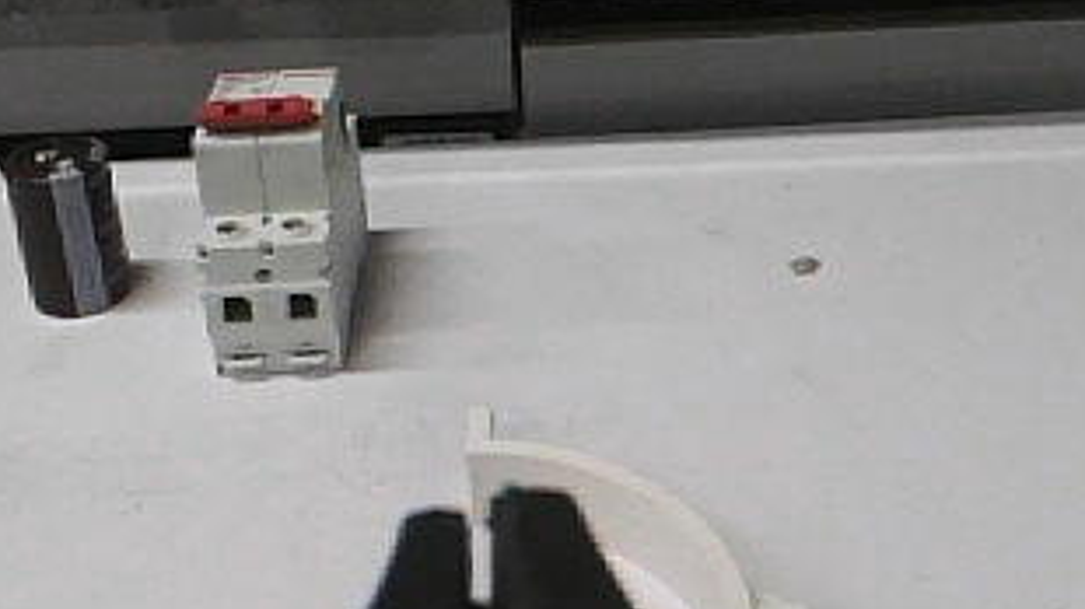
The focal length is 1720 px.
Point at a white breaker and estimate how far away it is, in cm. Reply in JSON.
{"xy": [278, 138], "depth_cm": 45.0}
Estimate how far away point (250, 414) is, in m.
0.45
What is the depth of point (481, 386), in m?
0.46
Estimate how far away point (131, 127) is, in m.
0.60
